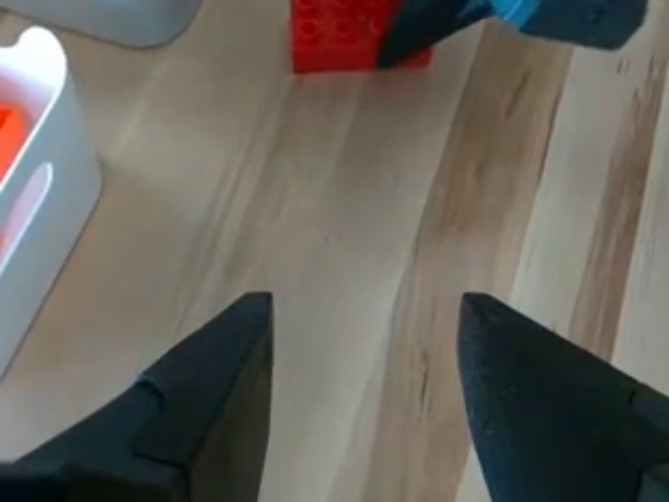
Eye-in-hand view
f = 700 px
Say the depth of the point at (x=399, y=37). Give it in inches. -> Roughly 11.8 inches
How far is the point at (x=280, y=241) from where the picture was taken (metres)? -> Roughly 0.294 metres
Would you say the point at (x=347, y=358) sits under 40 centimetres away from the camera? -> Yes
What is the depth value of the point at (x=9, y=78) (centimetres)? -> Roughly 27.0 centimetres
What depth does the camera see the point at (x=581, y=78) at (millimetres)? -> Roughly 323 millimetres
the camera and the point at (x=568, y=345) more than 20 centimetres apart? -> No
